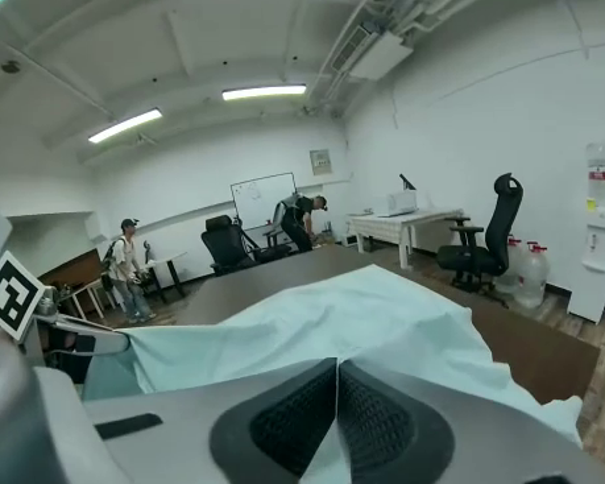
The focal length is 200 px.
I'd like to know which is nearer the camera: the spot at pixel [497, 325] or the spot at pixel [219, 219]. The spot at pixel [497, 325]
Range to the spot at pixel [226, 243]? I need it in feet. 8.3 feet
distance camera the spot at pixel [461, 187]
I need it in feet. 5.9 feet
The spot at pixel [430, 259] and the spot at pixel [469, 199]: which of them is farther from the lens? The spot at pixel [430, 259]
What distance separates the spot at pixel [492, 265] from the camera? I need it in feet. 3.5 feet
how far is the spot at pixel [492, 265] from the spot at pixel [226, 243] in real life
I need it in feet. 9.2 feet
how far is it the spot at pixel [219, 219] to the spot at pixel [469, 199]
I need it in feet. 9.9 feet
